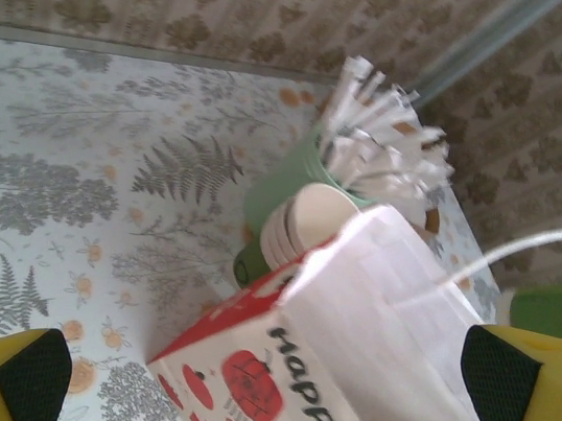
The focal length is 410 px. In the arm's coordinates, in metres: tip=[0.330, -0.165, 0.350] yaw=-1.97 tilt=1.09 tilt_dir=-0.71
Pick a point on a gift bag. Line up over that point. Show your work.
Gift bag: pixel (335, 352)
Where the gripper would land: (69, 420)
Offset right in the image ≈ 0.192 m
Offset up in the image ≈ 0.051 m
Image right, in the arm's axes = (cos(yaw), sin(yaw)) = (cos(-1.97), sin(-1.97)) = (-0.389, -0.921)
Image up, in the arm's axes = (-sin(yaw), cos(yaw)) = (0.921, -0.389)
Move = offset right * image right + offset up * image up = 0.192 * (-0.389, -0.921) + 0.051 * (0.921, -0.389) = (-0.028, -0.197) m
Goal = tip + move = (0.330, -0.165) + (-0.028, -0.197) = (0.302, -0.362) m
Length of the move = sqrt((-0.028)^2 + (-0.197)^2) = 0.199 m
Already lined up (within 0.02 m)? 0.199 >= 0.02, so no
